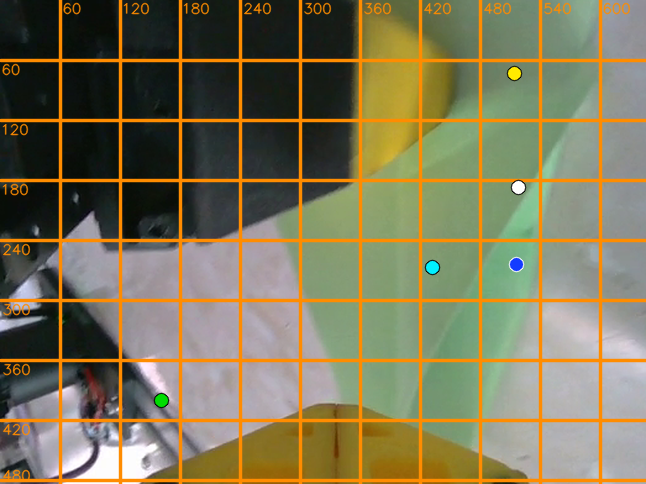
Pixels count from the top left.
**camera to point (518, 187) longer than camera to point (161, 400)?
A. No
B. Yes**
A.

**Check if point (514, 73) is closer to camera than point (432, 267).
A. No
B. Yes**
B.

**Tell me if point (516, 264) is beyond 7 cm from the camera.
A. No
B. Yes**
B.

